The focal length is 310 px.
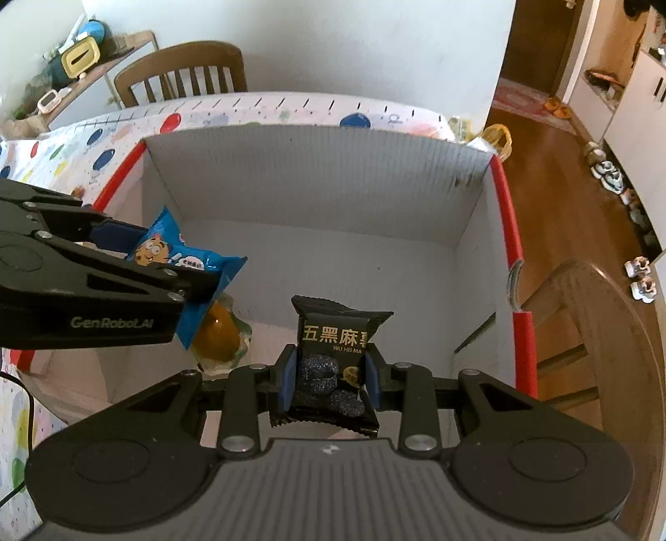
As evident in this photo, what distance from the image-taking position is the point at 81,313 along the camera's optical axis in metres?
0.070

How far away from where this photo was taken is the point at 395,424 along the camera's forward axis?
186 millimetres

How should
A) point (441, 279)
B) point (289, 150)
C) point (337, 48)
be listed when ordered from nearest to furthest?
1. point (289, 150)
2. point (441, 279)
3. point (337, 48)

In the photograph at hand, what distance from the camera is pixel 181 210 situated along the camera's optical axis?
27.9cm

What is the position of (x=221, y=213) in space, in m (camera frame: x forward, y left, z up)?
(0.276, 0.101, 0.061)

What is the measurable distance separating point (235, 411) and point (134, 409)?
0.028 metres

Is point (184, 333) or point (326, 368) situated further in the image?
point (184, 333)

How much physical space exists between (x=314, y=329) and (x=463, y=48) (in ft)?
3.424

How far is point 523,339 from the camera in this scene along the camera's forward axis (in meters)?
0.114

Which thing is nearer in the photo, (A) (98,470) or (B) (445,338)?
(A) (98,470)

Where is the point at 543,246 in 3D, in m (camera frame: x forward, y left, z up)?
(1.134, -0.942, 0.139)

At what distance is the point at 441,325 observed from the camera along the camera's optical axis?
224mm

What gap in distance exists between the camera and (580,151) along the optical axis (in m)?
1.501

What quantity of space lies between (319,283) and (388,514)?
212mm

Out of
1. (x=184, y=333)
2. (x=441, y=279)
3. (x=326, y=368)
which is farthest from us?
(x=441, y=279)

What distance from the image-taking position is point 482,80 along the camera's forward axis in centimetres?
80.0

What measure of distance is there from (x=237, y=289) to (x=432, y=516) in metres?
0.232

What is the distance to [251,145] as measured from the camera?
0.675 ft

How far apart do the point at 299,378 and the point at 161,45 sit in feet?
4.377

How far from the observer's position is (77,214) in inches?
4.89

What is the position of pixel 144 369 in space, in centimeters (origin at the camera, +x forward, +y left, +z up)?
(21.2, 15.0, -7.4)

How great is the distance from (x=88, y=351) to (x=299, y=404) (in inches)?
6.80

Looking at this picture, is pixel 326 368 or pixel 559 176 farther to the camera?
pixel 559 176
